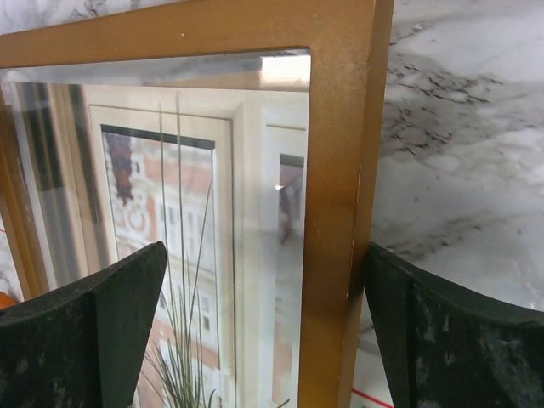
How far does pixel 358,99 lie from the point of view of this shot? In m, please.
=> approximately 0.109 metres
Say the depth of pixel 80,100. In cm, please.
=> approximately 23.7 centimetres
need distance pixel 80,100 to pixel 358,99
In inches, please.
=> approximately 8.4 inches
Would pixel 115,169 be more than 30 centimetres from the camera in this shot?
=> no
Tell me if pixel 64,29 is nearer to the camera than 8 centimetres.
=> no
